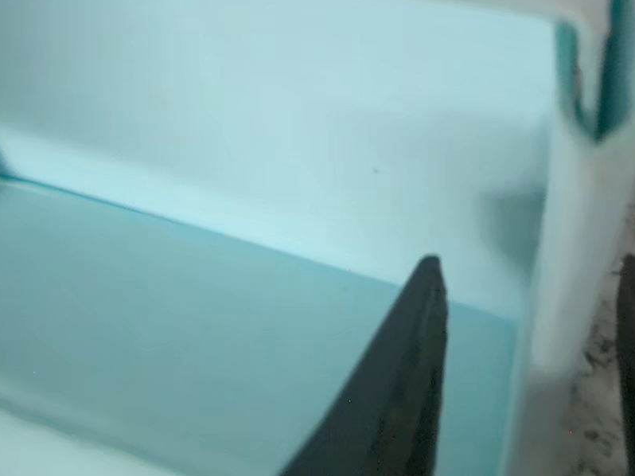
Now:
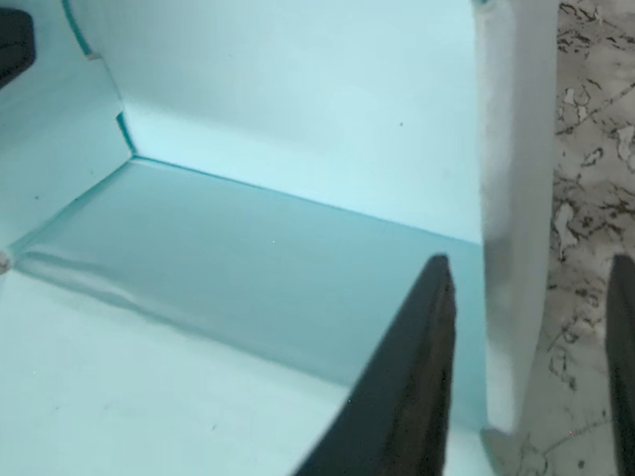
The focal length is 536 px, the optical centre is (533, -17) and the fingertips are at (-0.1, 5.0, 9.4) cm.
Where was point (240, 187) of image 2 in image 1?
[156, 222]
